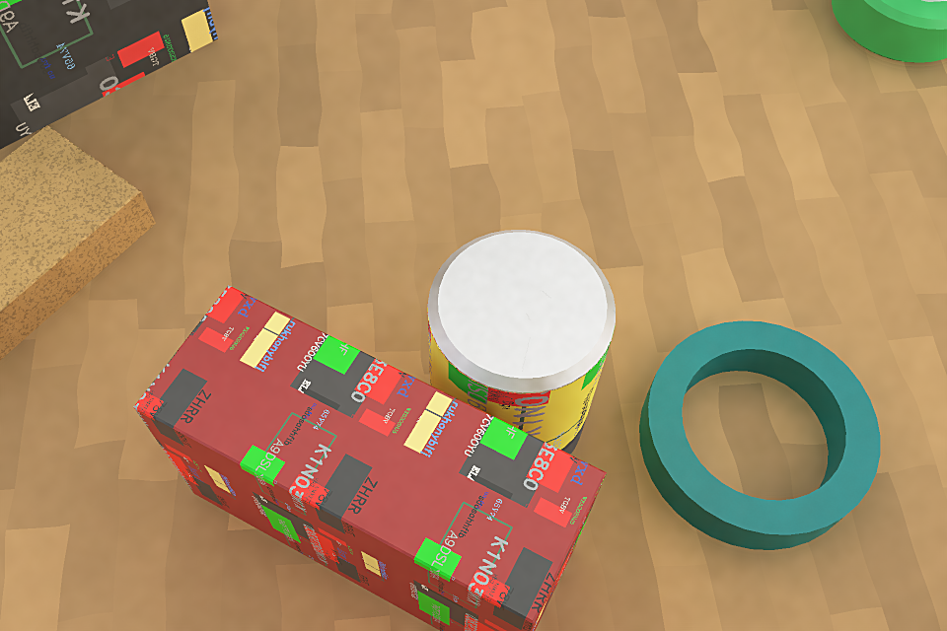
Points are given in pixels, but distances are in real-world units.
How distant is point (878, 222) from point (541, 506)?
0.301 meters

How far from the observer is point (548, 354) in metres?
0.358

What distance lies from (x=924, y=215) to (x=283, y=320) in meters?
0.368

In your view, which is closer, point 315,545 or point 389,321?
point 315,545

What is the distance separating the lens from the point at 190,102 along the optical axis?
0.559 metres

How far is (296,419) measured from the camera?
0.353 m

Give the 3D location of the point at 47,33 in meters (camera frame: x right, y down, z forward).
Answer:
(-0.226, -0.150, 0.504)

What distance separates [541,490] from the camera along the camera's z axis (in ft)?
1.122

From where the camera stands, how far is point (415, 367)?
477 mm

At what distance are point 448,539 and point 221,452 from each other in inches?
3.51

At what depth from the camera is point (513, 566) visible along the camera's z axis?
32.8 cm

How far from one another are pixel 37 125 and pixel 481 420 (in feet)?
1.139

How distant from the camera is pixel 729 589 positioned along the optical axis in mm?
426

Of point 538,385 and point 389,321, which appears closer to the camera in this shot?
point 538,385

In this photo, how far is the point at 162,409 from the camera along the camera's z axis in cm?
35.4

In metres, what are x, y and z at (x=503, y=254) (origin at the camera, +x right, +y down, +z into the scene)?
(0.012, -0.024, 0.380)

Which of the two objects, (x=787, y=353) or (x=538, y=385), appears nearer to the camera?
(x=538, y=385)
